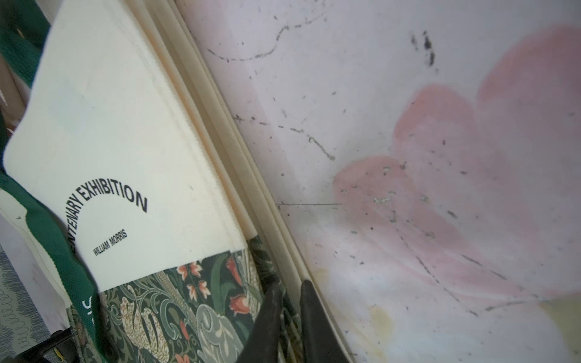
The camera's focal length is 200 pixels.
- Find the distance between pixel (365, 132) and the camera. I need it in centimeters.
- 10.0 cm
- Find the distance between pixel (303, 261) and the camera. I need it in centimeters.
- 13.2 cm
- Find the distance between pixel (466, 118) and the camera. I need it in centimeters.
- 8.3 cm
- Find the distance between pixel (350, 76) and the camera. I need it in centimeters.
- 9.7 cm
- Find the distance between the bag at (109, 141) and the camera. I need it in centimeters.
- 13.0 cm
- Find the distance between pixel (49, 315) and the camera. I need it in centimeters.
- 45.0 cm
